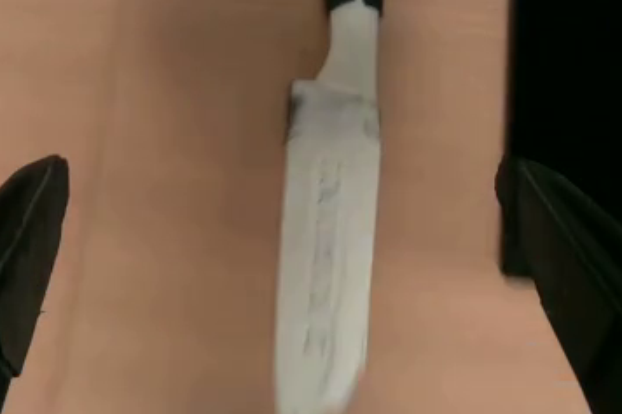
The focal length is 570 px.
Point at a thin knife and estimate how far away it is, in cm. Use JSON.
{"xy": [331, 219], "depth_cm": 25.6}
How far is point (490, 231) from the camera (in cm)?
26.8
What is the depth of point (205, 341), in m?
0.27
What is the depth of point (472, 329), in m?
0.26
